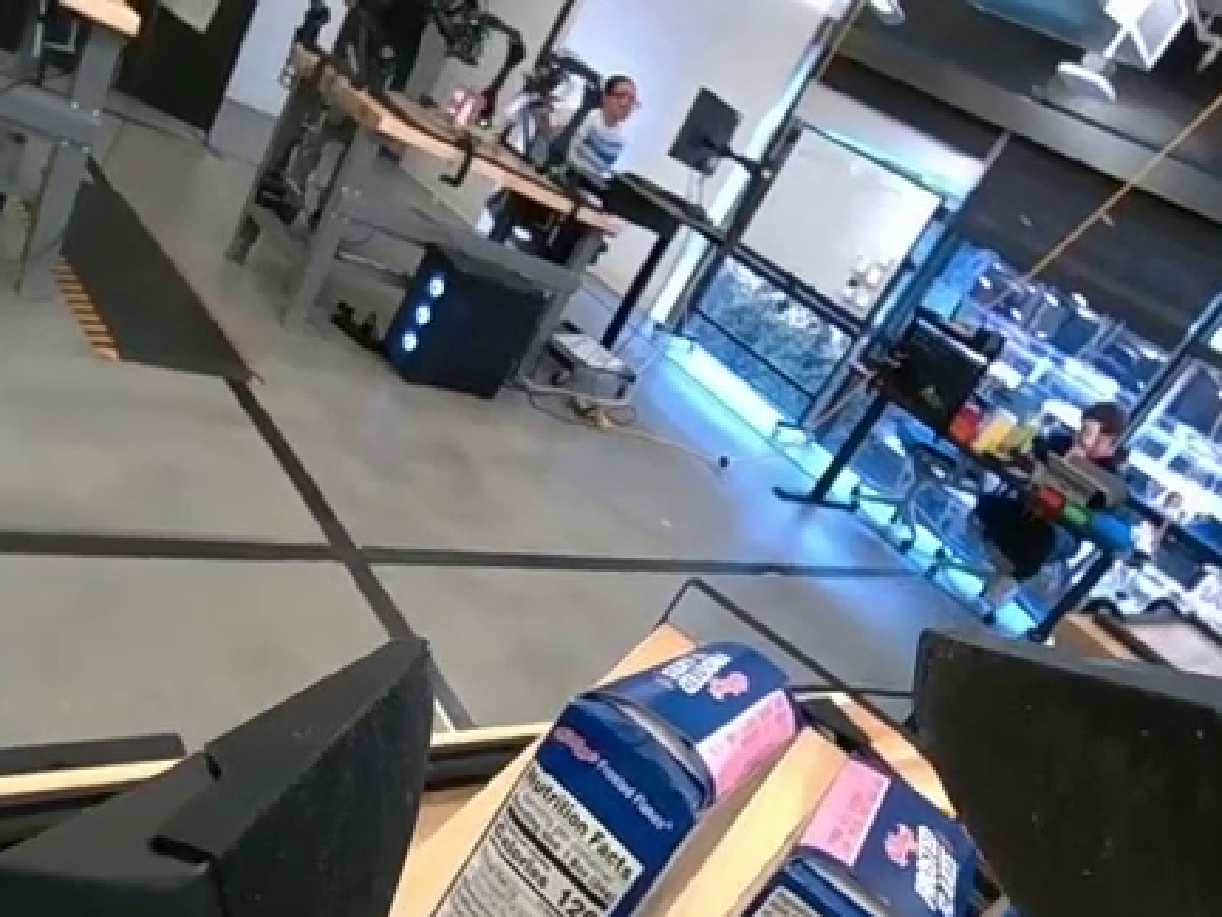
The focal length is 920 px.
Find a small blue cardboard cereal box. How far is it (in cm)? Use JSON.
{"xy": [657, 740], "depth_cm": 20.9}
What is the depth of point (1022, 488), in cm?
343.8
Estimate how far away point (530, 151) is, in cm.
304.8
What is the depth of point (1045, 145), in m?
3.705
